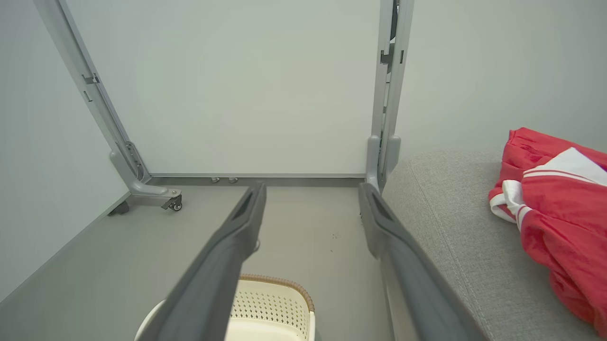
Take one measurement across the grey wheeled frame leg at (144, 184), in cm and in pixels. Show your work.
True span: about 27.5 cm
Edges: (115, 167), (181, 207)
Apparent span = sqrt((181 - 115)^2 + (207 - 167)^2) = 77 px
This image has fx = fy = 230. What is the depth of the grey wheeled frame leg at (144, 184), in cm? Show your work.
Depth = focal length * true span / apparent span = 230 * 27.5 / 77 = 82.1 cm
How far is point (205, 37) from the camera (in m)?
0.693
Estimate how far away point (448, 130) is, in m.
0.752
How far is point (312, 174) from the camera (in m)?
0.917
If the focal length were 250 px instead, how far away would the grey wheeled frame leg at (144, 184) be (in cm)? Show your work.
Depth = focal length * true span / apparent span = 250 * 27.5 / 77 = 89.3 cm
